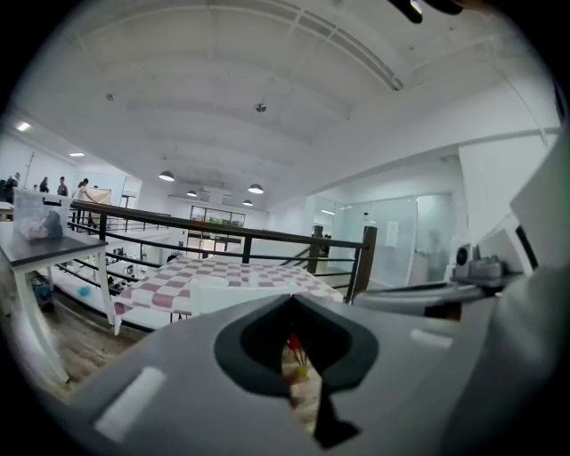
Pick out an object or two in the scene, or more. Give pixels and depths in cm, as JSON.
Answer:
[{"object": "table", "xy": [177, 283], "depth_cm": 47.5}]

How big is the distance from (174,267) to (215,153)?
4.622m

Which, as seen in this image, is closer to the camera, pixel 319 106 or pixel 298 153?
pixel 319 106

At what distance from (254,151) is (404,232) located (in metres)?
4.847

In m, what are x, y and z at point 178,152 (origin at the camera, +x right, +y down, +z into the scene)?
(-3.831, -2.632, 3.538)

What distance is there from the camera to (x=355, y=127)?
2.055m

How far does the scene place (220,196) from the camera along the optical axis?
18.038 feet

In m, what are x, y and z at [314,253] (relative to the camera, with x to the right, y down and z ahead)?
(0.592, 0.572, 2.968)

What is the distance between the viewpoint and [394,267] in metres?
2.830

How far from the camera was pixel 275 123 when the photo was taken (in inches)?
108.80

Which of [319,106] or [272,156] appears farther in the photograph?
[272,156]

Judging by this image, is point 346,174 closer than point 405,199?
Yes

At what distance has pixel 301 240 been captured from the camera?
1.252m

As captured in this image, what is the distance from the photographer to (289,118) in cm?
258.7

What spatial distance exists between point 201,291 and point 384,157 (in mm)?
2438

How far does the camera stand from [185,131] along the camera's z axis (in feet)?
8.921

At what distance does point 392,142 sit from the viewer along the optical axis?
1452 mm

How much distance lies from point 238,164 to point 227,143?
1.096 m
